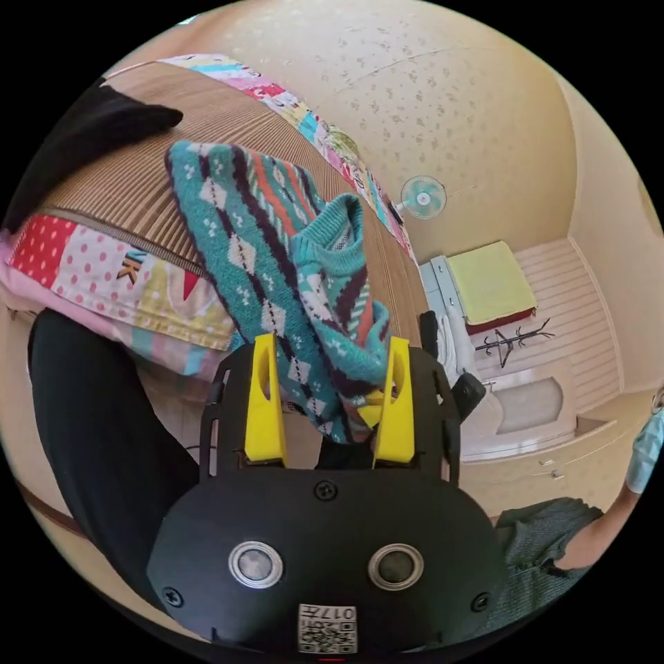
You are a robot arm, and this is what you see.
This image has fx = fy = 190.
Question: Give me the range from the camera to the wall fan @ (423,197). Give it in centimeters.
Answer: 144.8 centimeters

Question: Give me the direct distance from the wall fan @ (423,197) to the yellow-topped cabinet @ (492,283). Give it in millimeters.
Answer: 1606 millimeters

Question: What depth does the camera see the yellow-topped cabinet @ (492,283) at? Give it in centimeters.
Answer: 212.3 centimeters

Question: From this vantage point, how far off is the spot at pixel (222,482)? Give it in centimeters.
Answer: 4.5 centimeters

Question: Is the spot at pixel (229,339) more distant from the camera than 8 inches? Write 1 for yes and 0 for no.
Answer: 1

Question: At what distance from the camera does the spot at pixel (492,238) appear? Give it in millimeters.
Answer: 2067 millimeters

